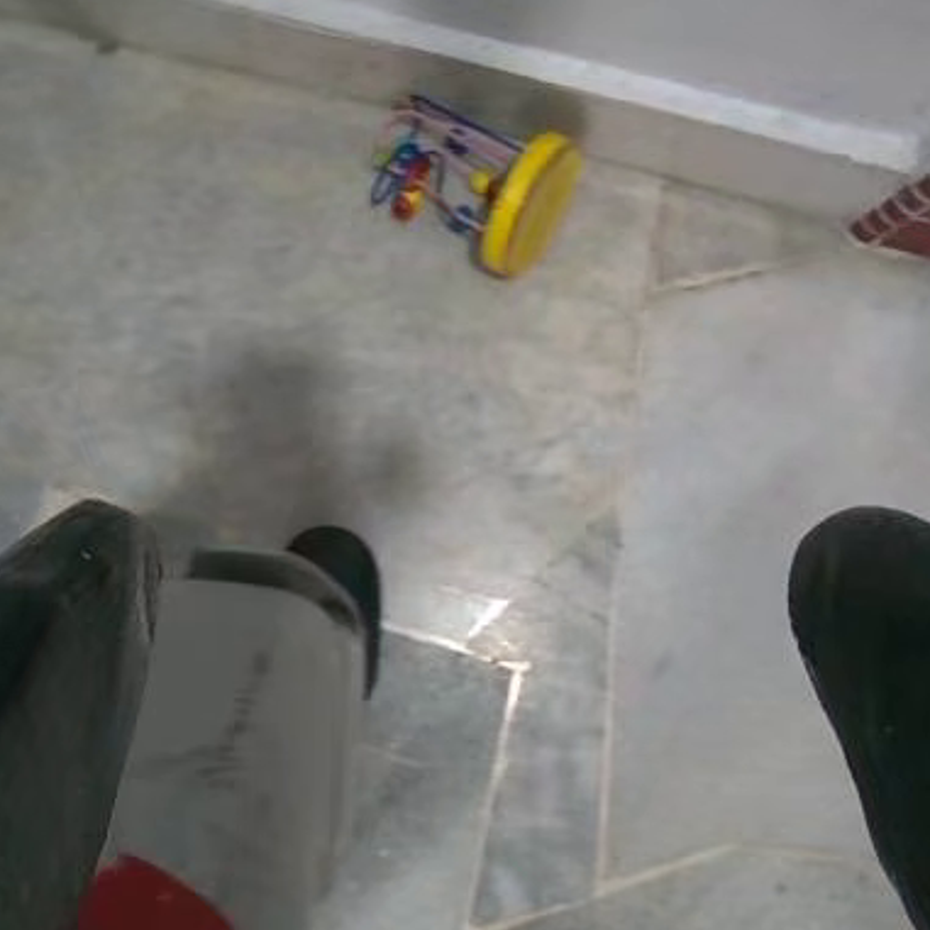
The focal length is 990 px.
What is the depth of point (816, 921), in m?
0.621
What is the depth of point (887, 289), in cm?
63.4
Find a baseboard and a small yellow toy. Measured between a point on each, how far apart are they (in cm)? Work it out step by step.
Baseboard: at (713, 140), depth ≈ 57.5 cm
Small yellow toy: at (518, 181), depth ≈ 55.1 cm
Gap across the image ≈ 12.1 cm
Depth gap = 57.5 − 55.1 = 2.4 cm
Distance = √(gap across the image² + depth gap²) = √(12.1² + 2.4²) = 12.3 cm
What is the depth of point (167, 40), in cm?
62.3
